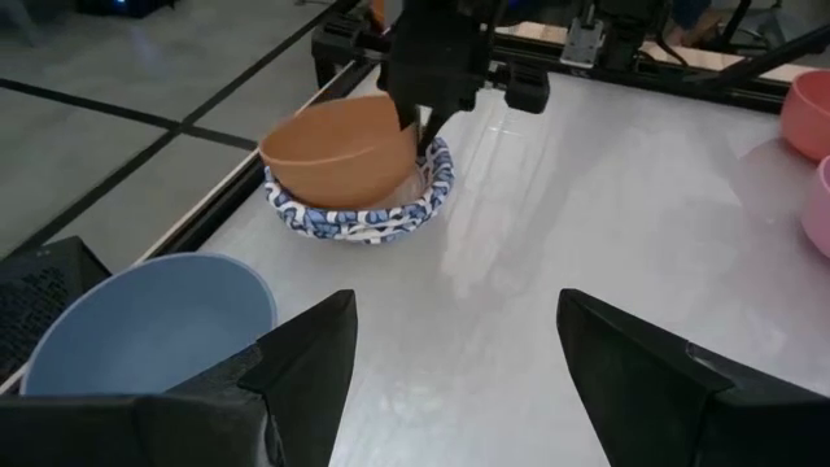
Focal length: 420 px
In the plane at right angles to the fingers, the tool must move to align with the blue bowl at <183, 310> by 20.3 centimeters to the left and 11.7 centimeters down.
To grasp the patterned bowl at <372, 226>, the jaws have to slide left.
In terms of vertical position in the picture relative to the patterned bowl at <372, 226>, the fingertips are further down.
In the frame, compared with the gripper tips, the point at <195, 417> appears lower.
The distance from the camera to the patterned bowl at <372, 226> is 37.0 centimeters.
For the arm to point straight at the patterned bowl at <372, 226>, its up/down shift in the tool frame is 6.2 centimeters down.
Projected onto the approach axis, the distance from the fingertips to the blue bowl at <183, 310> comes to 20.2 centimeters.
